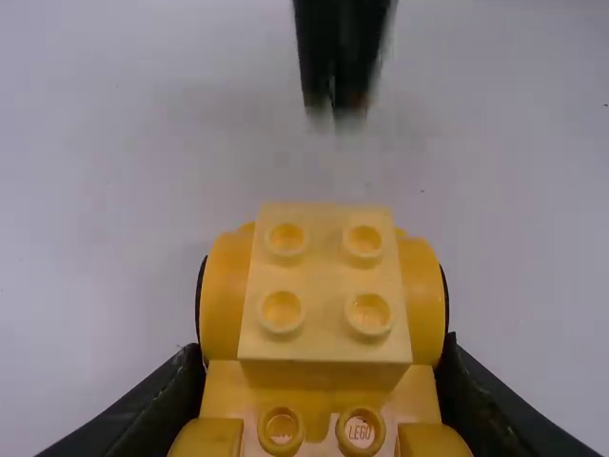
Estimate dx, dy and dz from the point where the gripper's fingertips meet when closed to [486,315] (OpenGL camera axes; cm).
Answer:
(5.4, 0.8, -2.0)

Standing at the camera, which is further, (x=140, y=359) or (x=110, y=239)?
(x=110, y=239)

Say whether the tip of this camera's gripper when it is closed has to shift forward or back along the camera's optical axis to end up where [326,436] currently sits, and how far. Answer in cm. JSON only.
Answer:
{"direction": "back", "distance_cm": 2.5}

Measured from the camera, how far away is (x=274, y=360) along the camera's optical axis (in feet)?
0.209

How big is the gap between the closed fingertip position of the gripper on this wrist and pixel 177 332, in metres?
0.044

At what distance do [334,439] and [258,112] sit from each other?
0.474 ft

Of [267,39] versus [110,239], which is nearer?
[110,239]

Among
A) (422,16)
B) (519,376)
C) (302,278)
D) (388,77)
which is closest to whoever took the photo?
(302,278)

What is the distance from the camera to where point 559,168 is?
0.155 meters

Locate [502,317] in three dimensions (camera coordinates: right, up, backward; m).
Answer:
(0.059, -0.027, -0.115)

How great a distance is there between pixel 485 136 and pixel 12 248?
19.2cm

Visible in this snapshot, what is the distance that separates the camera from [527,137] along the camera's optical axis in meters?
0.166

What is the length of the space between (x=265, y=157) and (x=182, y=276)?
62 mm

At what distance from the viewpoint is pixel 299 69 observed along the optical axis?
19.7 cm

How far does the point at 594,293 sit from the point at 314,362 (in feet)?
0.352

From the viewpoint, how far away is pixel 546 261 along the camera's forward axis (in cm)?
12.7

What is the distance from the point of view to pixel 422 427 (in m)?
0.072

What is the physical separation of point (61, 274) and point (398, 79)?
0.174 m

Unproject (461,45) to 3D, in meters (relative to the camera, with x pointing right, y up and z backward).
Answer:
(0.087, 0.109, -0.215)

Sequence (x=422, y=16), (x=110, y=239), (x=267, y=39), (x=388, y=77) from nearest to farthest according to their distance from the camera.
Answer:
(x=110, y=239)
(x=388, y=77)
(x=267, y=39)
(x=422, y=16)

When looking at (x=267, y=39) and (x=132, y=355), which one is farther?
(x=267, y=39)

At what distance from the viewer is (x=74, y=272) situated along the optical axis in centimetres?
12.2

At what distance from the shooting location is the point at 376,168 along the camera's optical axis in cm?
15.3

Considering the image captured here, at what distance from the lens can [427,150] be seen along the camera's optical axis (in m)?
0.160

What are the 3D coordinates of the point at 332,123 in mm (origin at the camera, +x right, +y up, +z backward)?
(9, 50, -170)

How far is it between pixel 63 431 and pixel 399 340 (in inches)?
3.55

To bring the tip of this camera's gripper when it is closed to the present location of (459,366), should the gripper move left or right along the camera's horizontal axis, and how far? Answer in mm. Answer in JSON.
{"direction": "right", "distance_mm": 30}
